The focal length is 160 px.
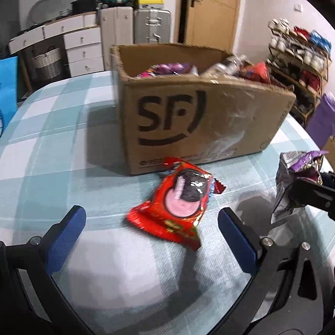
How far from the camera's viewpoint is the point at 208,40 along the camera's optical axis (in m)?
2.170

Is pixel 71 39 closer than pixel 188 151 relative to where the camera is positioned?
No

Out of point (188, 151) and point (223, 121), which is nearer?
point (223, 121)

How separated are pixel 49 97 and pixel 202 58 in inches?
16.33

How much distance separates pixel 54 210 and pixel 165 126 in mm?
169

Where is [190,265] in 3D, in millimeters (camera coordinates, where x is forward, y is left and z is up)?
(146, -27, -106)

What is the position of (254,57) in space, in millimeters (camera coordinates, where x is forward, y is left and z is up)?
(2097, -1680, 2004)

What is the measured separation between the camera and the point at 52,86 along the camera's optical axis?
37.9cm

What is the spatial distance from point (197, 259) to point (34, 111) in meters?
0.468

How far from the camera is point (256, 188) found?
21.8cm

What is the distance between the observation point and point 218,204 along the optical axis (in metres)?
0.197

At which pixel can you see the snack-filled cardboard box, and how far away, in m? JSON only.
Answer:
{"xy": [197, 115], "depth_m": 0.148}

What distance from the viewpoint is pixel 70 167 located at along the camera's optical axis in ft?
0.665

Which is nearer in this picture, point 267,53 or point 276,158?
point 276,158

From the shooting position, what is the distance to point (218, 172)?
228mm

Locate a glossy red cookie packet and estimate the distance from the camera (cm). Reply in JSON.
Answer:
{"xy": [174, 203], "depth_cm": 15.5}

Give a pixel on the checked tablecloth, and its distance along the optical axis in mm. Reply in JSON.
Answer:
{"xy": [53, 144], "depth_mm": 225}

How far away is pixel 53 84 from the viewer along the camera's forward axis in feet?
1.276

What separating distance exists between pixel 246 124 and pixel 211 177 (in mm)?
84

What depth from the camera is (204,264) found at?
148 mm
